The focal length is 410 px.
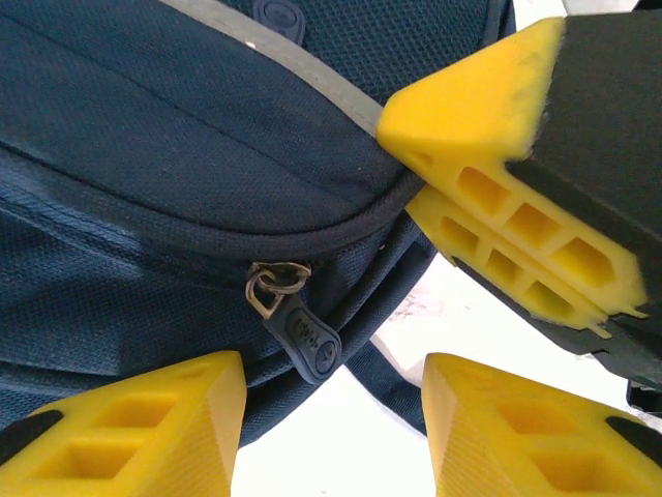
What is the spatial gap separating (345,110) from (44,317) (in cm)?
8.1

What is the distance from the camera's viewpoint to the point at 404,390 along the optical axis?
0.854 ft

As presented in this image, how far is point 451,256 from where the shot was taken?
0.108 meters

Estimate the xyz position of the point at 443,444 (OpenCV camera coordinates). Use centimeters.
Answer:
(2.2, 3.9, 8.0)

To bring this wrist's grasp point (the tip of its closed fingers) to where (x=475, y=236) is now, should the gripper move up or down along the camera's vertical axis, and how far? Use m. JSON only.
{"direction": "up", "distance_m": 0.032}

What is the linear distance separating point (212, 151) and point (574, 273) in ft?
0.239

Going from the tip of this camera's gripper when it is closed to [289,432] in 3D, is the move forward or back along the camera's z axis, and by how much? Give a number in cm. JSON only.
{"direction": "forward", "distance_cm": 13.0}

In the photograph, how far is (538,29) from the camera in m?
0.077

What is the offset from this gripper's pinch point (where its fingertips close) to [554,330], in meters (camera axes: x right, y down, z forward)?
(0.053, -0.010, 0.001)

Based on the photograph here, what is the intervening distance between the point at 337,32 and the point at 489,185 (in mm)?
53

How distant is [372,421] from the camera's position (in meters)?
0.249

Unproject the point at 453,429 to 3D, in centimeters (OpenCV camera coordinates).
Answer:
(2.2, 3.3, 7.3)

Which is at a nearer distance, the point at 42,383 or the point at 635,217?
the point at 635,217

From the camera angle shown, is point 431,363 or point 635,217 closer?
point 635,217

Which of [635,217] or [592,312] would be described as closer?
[635,217]

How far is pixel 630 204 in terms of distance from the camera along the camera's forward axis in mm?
61

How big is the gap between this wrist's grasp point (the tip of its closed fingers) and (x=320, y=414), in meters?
0.156

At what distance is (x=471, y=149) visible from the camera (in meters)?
0.073

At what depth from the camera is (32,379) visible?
0.285ft

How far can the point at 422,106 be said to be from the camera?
89mm

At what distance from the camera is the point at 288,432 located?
22.5 cm

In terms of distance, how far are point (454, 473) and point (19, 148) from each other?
0.305ft

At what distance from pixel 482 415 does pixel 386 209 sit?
0.046 m

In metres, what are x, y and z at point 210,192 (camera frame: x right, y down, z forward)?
(-0.023, -0.010, 0.077)

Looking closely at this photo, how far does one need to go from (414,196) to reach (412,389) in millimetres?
202
